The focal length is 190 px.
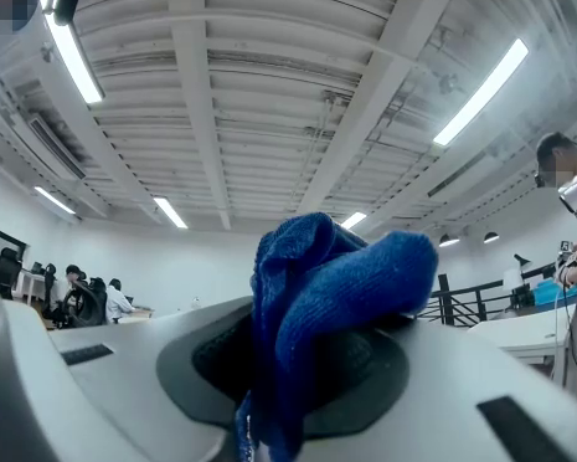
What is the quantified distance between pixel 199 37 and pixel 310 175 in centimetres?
219.5

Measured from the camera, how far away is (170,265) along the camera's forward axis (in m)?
3.442

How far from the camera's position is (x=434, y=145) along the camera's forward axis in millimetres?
1994

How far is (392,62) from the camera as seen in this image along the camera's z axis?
90.2cm

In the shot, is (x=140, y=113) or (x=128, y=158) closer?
(x=140, y=113)

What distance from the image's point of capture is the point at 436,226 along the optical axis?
12.079 feet

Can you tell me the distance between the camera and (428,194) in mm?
2775

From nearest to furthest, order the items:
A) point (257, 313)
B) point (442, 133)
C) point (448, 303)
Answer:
point (257, 313) < point (442, 133) < point (448, 303)

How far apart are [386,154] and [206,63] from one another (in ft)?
7.793

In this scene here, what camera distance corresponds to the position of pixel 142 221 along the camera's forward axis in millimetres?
3555

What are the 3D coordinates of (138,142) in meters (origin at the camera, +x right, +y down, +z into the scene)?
(-2.033, -1.110, 1.925)

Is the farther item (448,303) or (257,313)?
(448,303)

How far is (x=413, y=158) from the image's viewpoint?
2.266 meters

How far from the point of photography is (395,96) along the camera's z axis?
1428 mm

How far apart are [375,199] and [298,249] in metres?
3.739

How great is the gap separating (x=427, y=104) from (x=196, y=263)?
4.425 metres

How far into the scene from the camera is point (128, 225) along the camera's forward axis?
3461 mm

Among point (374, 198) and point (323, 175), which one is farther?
point (374, 198)

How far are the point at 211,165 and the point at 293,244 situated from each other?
2.392 meters

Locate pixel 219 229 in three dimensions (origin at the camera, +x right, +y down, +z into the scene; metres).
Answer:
(-1.467, -0.015, 3.852)

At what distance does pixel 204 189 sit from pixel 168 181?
637 millimetres

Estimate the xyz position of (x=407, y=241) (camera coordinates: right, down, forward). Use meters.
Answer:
(0.055, 0.006, 0.079)

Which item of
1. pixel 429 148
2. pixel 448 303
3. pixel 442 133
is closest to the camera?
pixel 442 133
